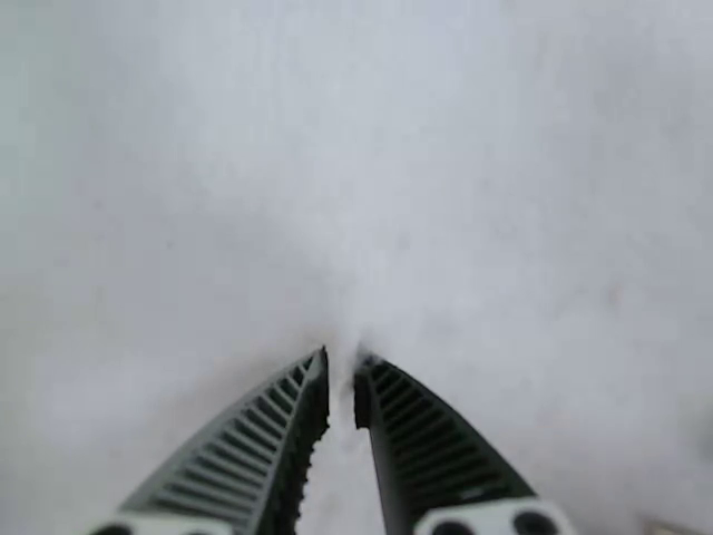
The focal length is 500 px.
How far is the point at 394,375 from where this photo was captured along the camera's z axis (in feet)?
0.39

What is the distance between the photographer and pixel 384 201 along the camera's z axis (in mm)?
137

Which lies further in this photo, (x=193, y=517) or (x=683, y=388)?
(x=683, y=388)

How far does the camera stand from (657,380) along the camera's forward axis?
5.45 inches

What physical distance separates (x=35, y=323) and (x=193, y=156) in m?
0.06

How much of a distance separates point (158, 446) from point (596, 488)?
0.397 feet

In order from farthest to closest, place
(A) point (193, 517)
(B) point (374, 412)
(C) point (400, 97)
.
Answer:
1. (C) point (400, 97)
2. (B) point (374, 412)
3. (A) point (193, 517)

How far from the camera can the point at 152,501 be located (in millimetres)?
82

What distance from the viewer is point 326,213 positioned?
0.14 metres

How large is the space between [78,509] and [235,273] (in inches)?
3.08

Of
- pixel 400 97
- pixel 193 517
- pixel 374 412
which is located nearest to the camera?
pixel 193 517

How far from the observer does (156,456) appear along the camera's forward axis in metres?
0.14

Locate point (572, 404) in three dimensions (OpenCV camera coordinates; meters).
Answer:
(0.059, 0.037, 0.139)

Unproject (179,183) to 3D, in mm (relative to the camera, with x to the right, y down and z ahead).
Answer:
(-48, -23, 137)

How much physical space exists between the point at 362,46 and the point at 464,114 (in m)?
0.03

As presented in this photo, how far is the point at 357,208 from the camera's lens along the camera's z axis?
0.14 m

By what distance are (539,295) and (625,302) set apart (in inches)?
0.92

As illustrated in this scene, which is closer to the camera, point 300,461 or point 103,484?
point 300,461

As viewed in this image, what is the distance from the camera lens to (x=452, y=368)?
0.14 metres

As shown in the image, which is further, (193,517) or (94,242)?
(94,242)

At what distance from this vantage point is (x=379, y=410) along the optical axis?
105 millimetres

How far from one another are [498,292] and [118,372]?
10.6 cm

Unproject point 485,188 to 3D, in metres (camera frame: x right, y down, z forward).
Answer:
(0.035, -0.022, 0.137)
